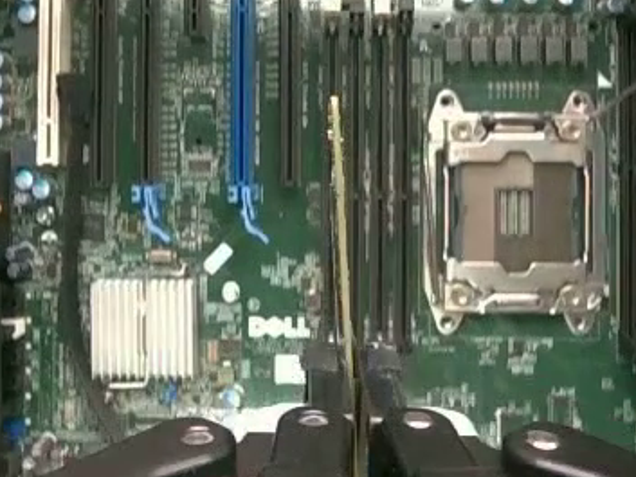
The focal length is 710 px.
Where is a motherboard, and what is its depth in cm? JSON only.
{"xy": [514, 29], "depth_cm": 30.5}
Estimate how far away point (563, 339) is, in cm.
30.2
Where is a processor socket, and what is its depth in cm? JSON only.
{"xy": [510, 175], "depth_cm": 30.2}
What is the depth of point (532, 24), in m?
0.305
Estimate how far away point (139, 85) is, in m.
0.308
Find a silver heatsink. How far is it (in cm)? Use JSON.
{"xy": [141, 317], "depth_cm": 30.4}
